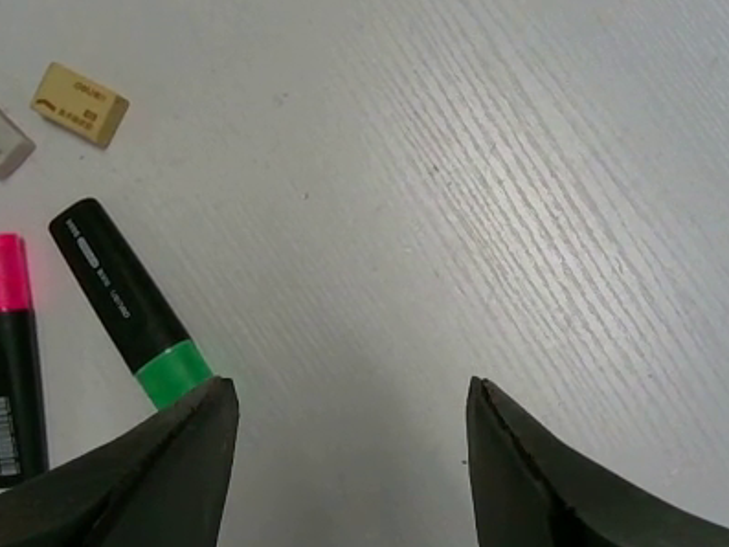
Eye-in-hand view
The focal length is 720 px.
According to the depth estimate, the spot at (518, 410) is 4.9 inches from the camera.
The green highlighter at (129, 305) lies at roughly 11.3 inches from the camera.
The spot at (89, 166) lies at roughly 12.2 inches from the camera.
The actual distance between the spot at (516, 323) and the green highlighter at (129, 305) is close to 6.1 inches.
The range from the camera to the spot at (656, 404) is 10.9 inches.
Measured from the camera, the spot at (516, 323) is 11.2 inches away.
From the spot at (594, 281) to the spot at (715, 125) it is 3.0 inches.
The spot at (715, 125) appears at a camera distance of 11.1 inches.
